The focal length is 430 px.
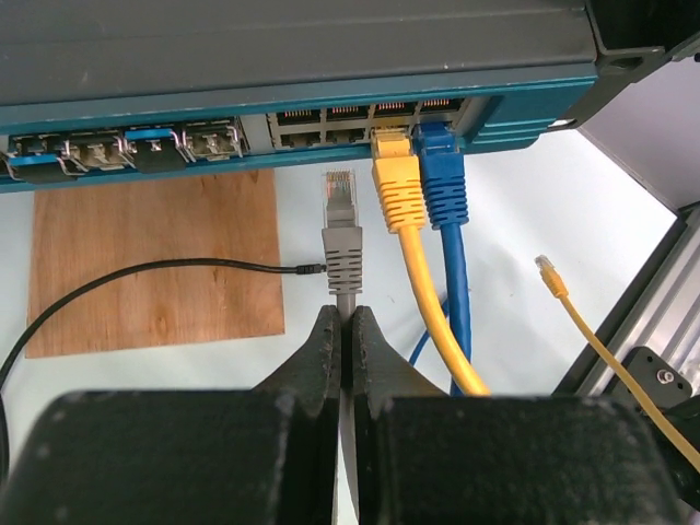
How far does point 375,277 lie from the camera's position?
16.89 inches

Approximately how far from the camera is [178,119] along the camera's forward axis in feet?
0.362

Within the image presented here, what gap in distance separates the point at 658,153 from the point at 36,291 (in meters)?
0.677

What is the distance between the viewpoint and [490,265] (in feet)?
1.468

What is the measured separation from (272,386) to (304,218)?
35.9cm

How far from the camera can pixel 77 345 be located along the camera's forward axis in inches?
14.54

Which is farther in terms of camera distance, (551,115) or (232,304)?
(232,304)

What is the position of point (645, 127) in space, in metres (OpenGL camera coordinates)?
(0.339, 0.161, -0.492)

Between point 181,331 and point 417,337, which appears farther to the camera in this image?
point 417,337

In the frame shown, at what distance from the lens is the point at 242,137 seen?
0.421ft

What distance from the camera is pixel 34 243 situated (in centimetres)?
38.1

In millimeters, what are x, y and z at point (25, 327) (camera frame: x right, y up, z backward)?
(-291, -54, -375)

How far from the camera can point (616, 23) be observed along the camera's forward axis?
0.120 metres

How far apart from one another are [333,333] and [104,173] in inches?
3.42

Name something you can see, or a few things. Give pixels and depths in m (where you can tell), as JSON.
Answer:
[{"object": "switch", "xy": [273, 45], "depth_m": 0.111}, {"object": "grey plug", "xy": [341, 213], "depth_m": 0.132}, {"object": "grey cable", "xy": [347, 299]}, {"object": "seated yellow plug", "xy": [396, 182], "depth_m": 0.131}]

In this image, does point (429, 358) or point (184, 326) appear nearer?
point (184, 326)

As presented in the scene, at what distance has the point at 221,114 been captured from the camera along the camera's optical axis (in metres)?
0.111

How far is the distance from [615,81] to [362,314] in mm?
106
